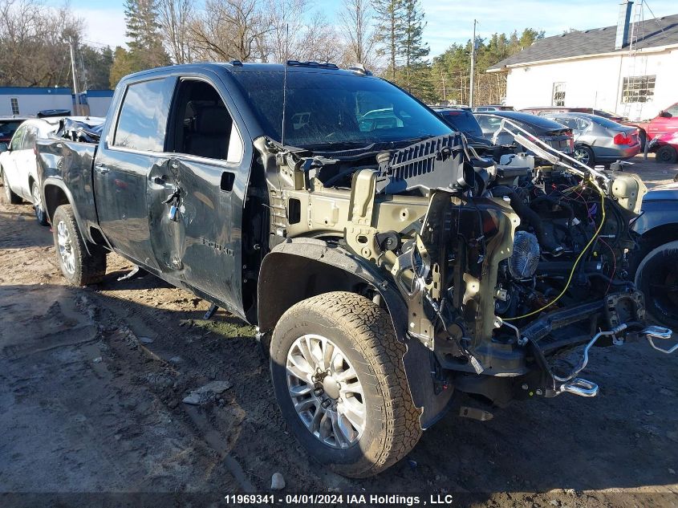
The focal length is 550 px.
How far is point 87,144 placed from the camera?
5.22 m

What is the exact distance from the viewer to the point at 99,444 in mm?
3285

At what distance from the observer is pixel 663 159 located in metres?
17.2

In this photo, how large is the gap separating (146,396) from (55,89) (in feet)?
134

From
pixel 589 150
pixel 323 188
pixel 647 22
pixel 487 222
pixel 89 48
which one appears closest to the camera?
pixel 487 222

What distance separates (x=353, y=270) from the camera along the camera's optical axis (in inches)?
104

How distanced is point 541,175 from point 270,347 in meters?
2.19

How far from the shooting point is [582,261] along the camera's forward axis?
339cm

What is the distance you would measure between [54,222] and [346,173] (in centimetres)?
446

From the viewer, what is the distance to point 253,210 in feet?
11.0

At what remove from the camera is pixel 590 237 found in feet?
11.4

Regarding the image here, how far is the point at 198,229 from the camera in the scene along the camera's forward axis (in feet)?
12.1

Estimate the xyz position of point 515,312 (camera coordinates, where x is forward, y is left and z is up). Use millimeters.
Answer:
(2959, -948, -315)

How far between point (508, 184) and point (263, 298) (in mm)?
1689

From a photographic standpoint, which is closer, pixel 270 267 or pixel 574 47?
pixel 270 267

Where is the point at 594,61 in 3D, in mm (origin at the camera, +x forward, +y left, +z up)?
(27859, -12906, 9741)

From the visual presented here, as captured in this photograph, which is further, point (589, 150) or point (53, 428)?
point (589, 150)

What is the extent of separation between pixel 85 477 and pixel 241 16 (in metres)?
19.4

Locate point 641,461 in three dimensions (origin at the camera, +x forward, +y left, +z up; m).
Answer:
(3.12, -1.71, -1.17)

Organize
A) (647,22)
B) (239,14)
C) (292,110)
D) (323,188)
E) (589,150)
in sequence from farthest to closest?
1. (647,22)
2. (239,14)
3. (589,150)
4. (292,110)
5. (323,188)

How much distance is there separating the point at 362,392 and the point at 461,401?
0.89m

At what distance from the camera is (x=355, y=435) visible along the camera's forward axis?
113 inches

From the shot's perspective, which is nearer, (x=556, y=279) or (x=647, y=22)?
(x=556, y=279)
